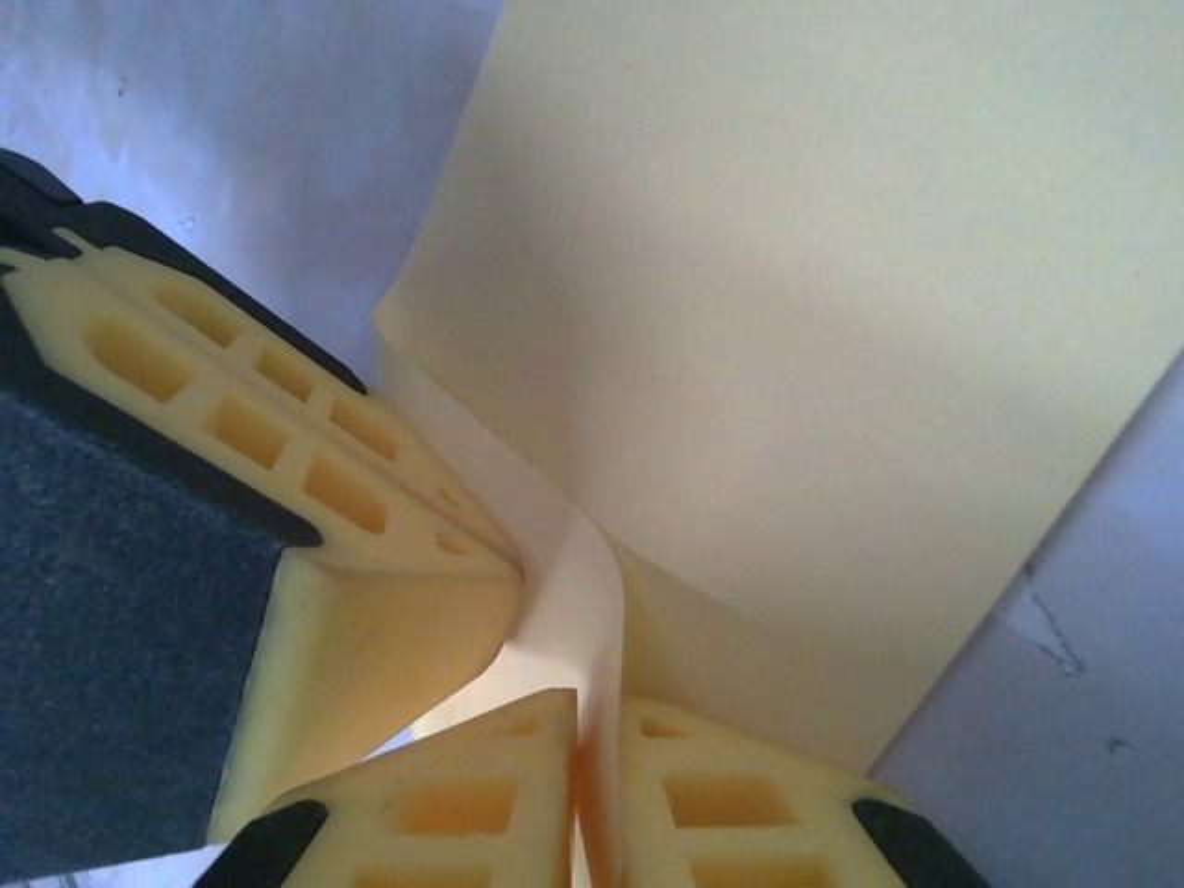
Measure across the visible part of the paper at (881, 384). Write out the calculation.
Actual size ~ 9.0 cm
Edge pixels: (443, 384), (1151, 384)
Apparent size = 1151 - 443 = 708 px
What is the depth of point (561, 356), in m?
0.102
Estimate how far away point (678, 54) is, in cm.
9.1
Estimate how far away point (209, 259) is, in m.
0.162
